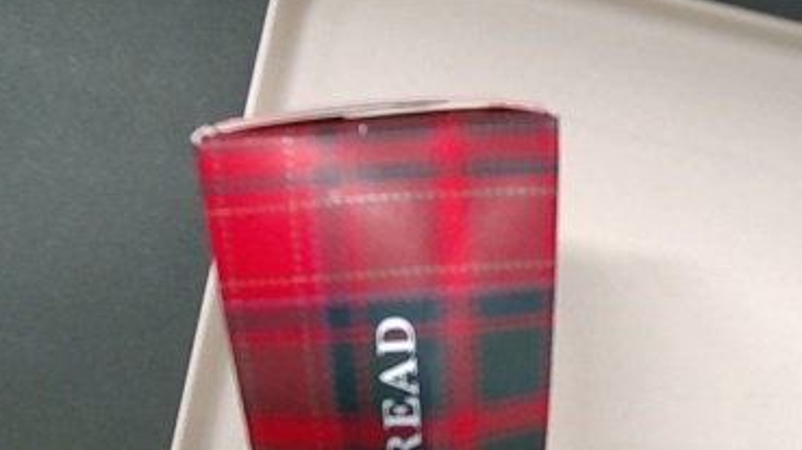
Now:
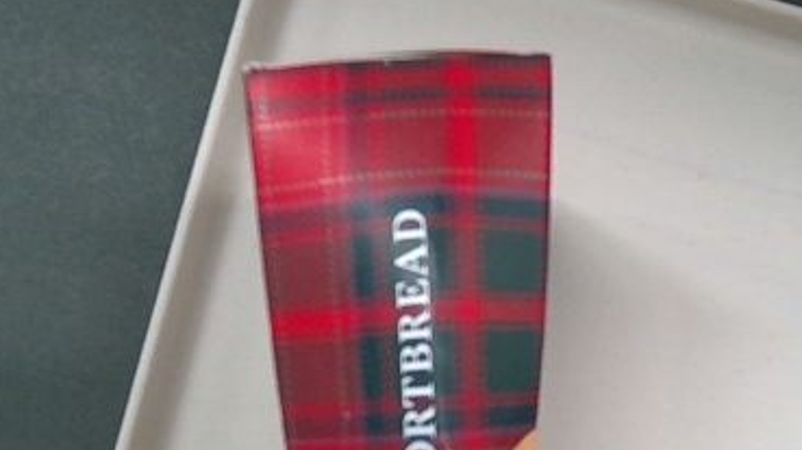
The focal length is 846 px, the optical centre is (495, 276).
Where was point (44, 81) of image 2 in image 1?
[115, 86]
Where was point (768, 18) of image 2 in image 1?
[690, 11]
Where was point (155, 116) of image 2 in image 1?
[203, 110]
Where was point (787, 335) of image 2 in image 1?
[712, 267]
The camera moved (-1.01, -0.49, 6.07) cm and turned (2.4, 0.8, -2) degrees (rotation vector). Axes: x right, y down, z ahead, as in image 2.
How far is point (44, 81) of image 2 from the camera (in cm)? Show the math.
In image 1: (115, 86)
Lens distortion: small
With the camera's turn undone = (115, 86) rotated by (-2.4, -0.8, 2) degrees = (110, 109)
Parallax in x = 110 - 44 = 66 px
Pixels from centre = 110 - 495 = -385 px
Depth = (focal length × move right - pixels from centre × move ahead) / parallax = (846 × (-1.01) - (-385) × 6.07) / 66 = (-854.46 - (-2336.95)) / 66 = 1482.49 / 66 = 22.5 cm
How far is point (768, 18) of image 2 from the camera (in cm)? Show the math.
In image 1: (690, 11)
Lens distortion: small
With the camera's turn undone = (690, 11) rotated by (-2.4, -0.8, 2) degrees = (684, 57)
Parallax in x = 684 - 768 = -84 px
Pixels from centre = 684 - 495 = 189 px
Depth = (focal length × move right - pixels from centre × move ahead) / parallax = (846 × (-1.01) - 189 × 6.07) / (-84) = (-854.46 - 1147.23) / (-84) = -2001.69 / (-84) = 23.8 cm
